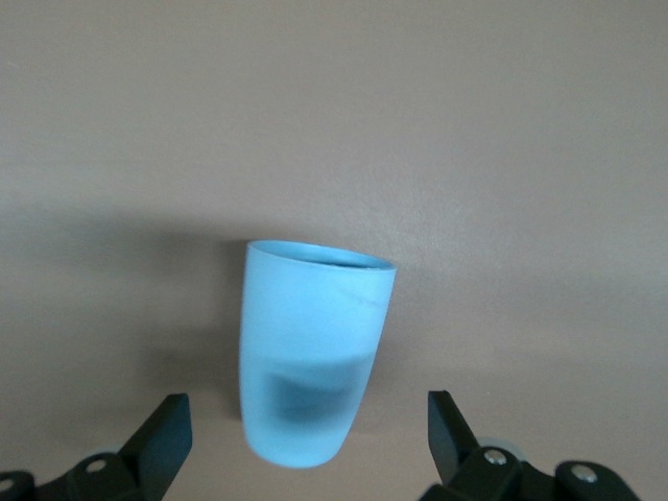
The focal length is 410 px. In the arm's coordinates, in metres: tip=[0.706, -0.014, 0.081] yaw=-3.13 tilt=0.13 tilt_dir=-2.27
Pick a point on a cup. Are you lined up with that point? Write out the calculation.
Cup: pixel (313, 334)
Where the gripper would land: (308, 386)
Gap right in the picture ≈ 0.001 m
Gap up in the picture ≈ 0.024 m
Picture right, in the arm's axes = (cos(yaw), sin(yaw)) = (cos(-3.13), sin(-3.13)) = (-1.000, -0.012)
Picture up, in the arm's axes = (-sin(yaw), cos(yaw)) = (0.012, -1.000)
Move = gap right * picture right + gap up * picture up = 0.001 * (-1.000, -0.012) + 0.024 * (0.012, -1.000) = (-0.001, -0.024) m
Goal = tip + move = (0.706, -0.014) + (-0.001, -0.024) = (0.705, -0.038) m
Distance to move = sqrt((-0.001)^2 + (-0.024)^2) = 0.024 m
Lined up (within 0.02 m)? 0.024 >= 0.02, so no
